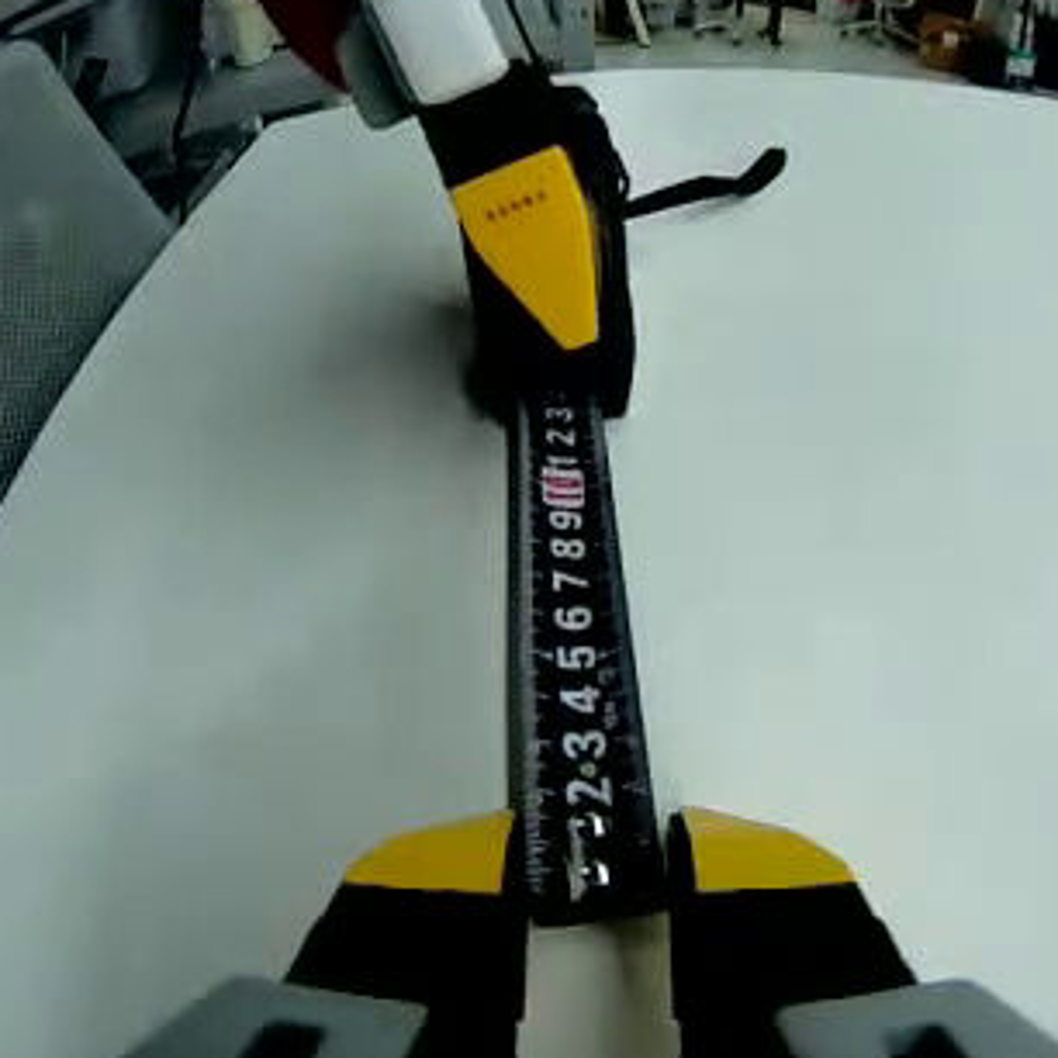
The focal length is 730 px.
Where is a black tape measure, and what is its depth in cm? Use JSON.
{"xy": [589, 828], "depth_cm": 11.1}
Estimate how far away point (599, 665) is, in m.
0.139
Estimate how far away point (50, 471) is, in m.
0.206
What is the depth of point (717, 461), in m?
0.201
